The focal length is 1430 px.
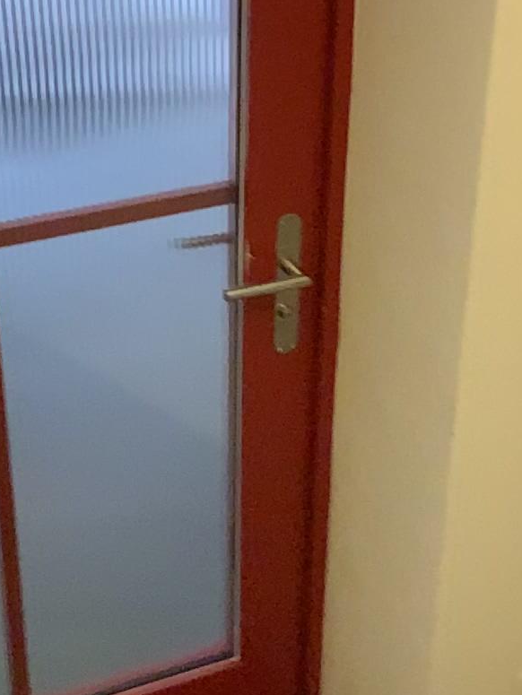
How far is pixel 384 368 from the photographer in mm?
1998

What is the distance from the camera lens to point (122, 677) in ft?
8.03

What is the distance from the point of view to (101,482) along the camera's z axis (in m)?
3.27

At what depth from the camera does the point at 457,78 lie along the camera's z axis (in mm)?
1720

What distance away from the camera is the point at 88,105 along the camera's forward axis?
324cm

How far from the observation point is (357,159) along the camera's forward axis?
6.21 ft

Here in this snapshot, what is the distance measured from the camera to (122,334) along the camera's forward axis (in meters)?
3.42

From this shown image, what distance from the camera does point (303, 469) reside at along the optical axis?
2.27 metres

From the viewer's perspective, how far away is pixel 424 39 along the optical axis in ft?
5.72
